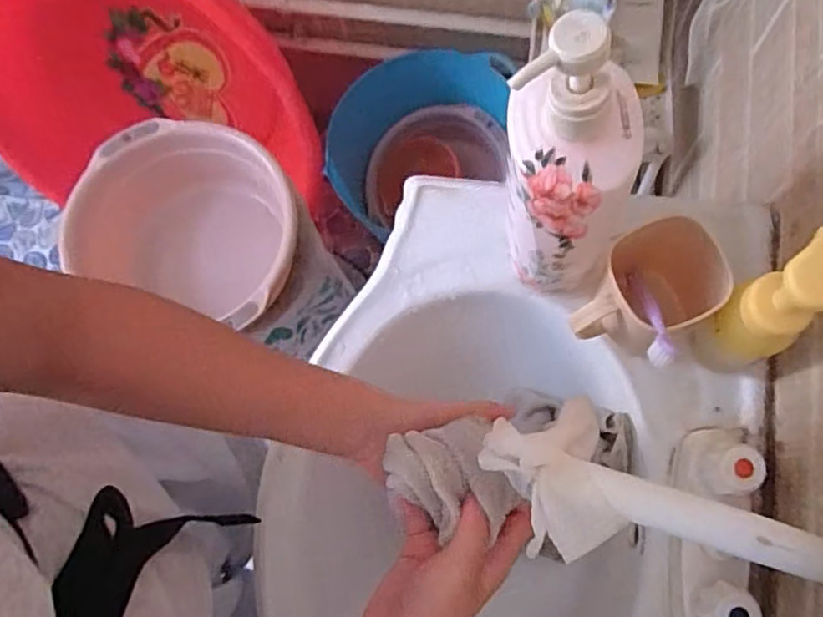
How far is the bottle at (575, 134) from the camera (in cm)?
39.7
